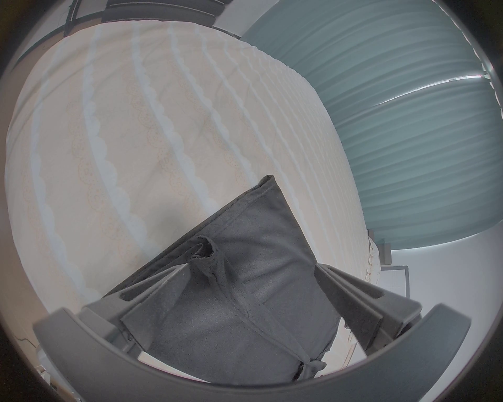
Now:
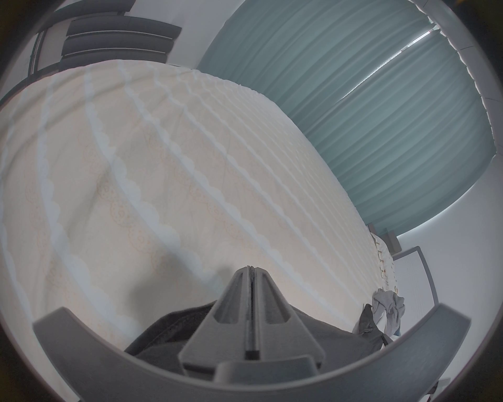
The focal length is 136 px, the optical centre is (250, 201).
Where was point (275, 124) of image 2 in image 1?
[311, 111]
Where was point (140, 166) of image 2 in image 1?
[227, 119]
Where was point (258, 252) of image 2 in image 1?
[287, 197]
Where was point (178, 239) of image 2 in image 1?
[248, 169]
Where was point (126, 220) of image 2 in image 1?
[221, 148]
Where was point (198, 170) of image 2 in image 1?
[260, 132]
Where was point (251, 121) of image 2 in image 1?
[294, 105]
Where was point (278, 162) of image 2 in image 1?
[308, 144]
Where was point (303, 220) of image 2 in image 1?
[316, 192]
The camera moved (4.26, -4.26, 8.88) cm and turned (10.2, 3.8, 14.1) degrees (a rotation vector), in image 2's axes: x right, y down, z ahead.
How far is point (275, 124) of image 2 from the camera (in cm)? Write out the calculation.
In image 1: (311, 111)
Lens distortion: too large to triangulate
Estimated depth ~ 54.2 cm
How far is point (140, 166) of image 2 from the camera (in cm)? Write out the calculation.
In image 1: (227, 119)
Lens distortion: too large to triangulate
Estimated depth ~ 11.9 cm
